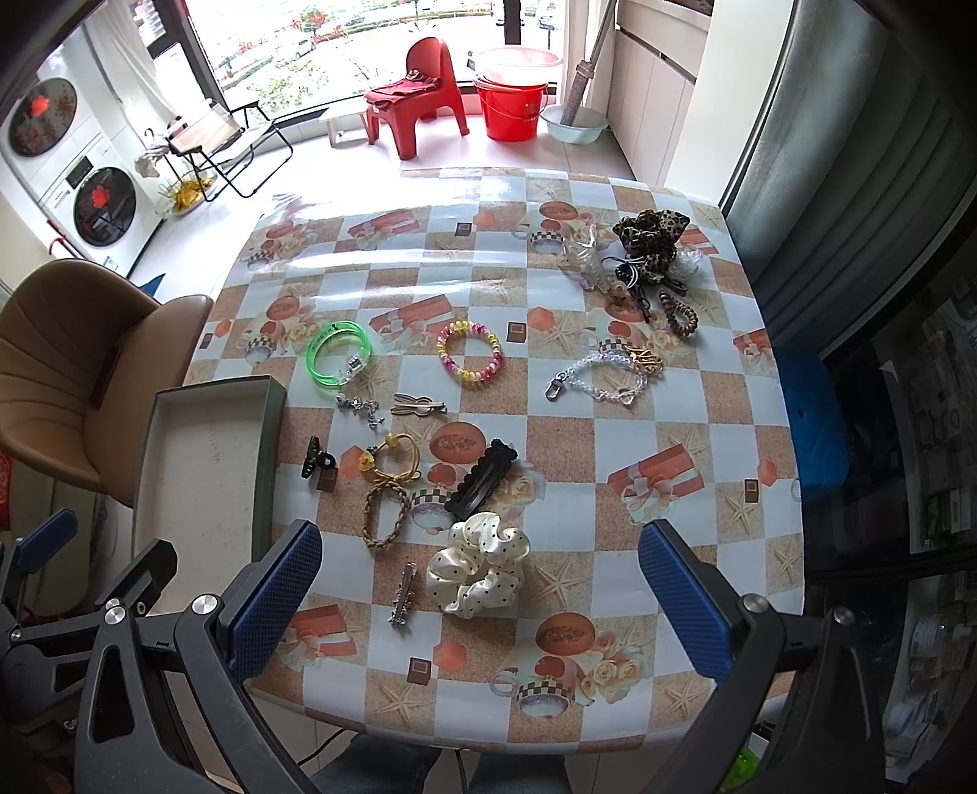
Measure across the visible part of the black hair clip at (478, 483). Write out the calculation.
True size ≈ 8.0 cm
Endpoints: (454, 516), (507, 446)
Apparent size = √((507 - 454)² + (516 - 446)²) = 88 px
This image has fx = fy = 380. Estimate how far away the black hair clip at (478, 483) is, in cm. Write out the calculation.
Distance = focal length · true size / apparent size = 380 · 8.0 / 88 = 34.5 cm
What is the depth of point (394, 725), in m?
0.253
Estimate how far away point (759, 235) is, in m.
0.402
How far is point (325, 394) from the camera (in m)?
0.385
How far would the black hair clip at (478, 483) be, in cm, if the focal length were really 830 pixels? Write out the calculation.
Distance = focal length · true size / apparent size = 830 · 8.0 / 88 = 75.5 cm
